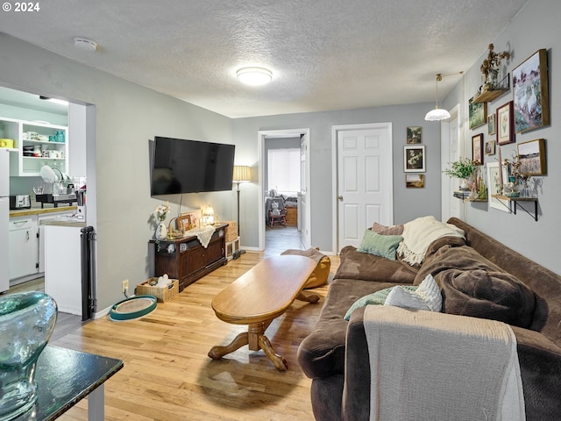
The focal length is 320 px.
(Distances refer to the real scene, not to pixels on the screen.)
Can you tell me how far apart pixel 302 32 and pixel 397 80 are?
66.7 inches

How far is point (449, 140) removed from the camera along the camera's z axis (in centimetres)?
443

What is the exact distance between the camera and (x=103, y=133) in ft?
10.3

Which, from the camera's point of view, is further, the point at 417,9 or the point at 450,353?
the point at 417,9

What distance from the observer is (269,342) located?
2348 millimetres

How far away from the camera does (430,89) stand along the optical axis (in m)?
4.05

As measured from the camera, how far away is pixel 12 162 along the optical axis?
176 inches

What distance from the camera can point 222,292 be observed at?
245 cm

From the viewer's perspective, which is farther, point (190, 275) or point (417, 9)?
point (190, 275)

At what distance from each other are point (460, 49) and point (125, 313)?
391 centimetres

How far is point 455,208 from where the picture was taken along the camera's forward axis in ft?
13.6

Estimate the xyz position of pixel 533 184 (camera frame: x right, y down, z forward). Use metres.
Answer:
(1.53, -0.16, 1.92)

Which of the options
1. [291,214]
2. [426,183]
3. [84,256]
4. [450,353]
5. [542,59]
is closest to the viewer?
[450,353]

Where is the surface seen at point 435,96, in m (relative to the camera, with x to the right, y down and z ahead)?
(2.15, -1.58, 4.39)

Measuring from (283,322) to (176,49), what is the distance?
2.55m

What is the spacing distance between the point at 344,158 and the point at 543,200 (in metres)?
3.53

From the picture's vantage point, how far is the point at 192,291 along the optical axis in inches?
148

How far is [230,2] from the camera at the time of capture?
1.96 meters

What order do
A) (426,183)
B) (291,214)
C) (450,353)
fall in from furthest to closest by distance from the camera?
(291,214)
(426,183)
(450,353)

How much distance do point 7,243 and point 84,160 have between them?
1.30m

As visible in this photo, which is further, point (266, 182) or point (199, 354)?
point (266, 182)

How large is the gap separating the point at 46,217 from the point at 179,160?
205cm

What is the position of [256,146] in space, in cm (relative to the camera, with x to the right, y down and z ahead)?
(-43, -115, 564)
